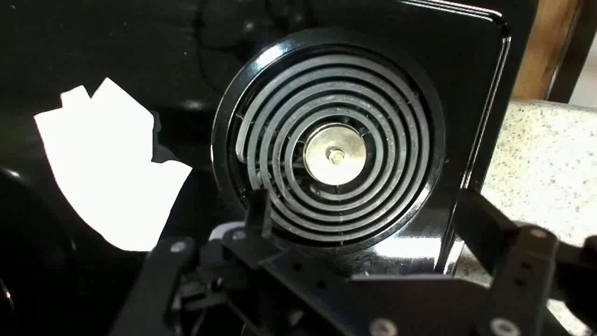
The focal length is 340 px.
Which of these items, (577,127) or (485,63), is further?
(577,127)

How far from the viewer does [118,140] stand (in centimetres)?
32.0

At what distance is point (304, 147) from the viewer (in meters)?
0.33

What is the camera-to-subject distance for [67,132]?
1.026 feet

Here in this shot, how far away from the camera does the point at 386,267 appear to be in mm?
398

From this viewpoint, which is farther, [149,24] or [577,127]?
[577,127]

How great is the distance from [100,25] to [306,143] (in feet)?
0.67

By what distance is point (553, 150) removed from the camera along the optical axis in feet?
1.42

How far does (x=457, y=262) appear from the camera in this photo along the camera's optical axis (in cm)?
40.7

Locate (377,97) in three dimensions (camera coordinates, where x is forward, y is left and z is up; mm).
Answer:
(321, -72, 67)

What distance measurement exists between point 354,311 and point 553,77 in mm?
1518

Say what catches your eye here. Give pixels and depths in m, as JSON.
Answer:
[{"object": "wipe", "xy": [107, 172], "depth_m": 0.328}, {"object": "coil burner", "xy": [335, 154], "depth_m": 0.330}]

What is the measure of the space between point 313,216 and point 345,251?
0.205ft

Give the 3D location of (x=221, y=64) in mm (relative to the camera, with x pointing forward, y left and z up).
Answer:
(309, 71, 95)

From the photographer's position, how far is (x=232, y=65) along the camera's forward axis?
0.31 m

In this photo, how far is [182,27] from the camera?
297 mm

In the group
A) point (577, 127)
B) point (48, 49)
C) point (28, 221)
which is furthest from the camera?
point (577, 127)

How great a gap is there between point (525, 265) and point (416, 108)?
260 millimetres
